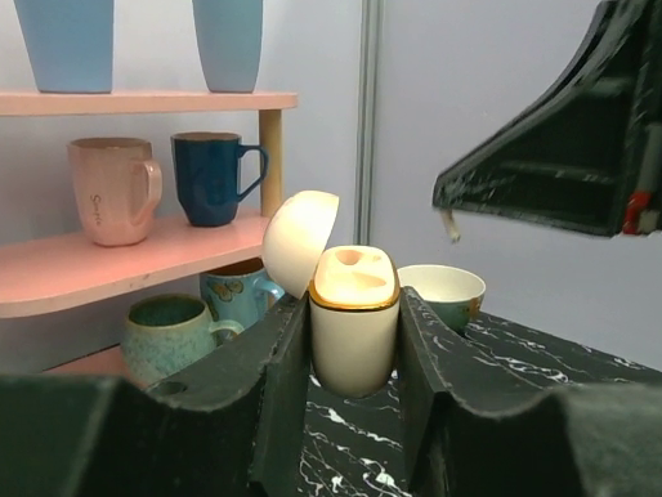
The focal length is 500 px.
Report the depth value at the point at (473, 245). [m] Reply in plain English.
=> It's about 0.929 m away.
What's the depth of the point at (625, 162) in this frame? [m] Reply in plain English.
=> Approximately 0.200 m.
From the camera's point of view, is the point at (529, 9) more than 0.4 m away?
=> yes
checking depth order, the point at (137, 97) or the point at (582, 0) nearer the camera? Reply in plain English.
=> Looks like the point at (137, 97).
